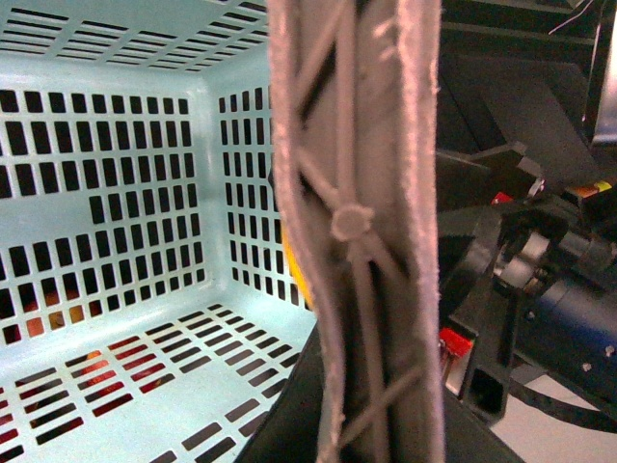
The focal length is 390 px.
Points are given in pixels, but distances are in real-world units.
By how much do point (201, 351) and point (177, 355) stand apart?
0.018m

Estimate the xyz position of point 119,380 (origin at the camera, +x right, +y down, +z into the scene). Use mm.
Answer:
(-134, 101, 269)

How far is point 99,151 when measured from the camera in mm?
282

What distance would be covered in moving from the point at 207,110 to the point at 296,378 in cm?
29.5

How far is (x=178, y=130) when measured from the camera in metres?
0.318

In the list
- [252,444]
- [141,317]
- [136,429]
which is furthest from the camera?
[141,317]

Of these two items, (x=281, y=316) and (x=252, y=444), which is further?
(x=281, y=316)

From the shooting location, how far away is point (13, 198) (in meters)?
0.256

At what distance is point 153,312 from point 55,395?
3.77 inches

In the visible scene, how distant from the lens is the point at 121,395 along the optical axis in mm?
258

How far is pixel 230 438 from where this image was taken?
0.751ft

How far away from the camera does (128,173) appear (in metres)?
0.300

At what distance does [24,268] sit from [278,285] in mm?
186

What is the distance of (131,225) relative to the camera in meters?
0.311

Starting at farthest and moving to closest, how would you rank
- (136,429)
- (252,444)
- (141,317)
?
(141,317) → (136,429) → (252,444)

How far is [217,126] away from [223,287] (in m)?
0.148

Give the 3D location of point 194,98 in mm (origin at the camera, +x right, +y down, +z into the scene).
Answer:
(-94, -114, 316)

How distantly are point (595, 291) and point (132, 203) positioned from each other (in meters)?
0.302

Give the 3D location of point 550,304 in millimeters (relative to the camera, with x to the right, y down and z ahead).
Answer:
(92, 25, 144)

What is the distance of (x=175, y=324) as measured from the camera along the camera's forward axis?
0.330m

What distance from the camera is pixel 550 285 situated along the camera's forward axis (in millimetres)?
142

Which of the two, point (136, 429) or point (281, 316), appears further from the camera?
point (281, 316)
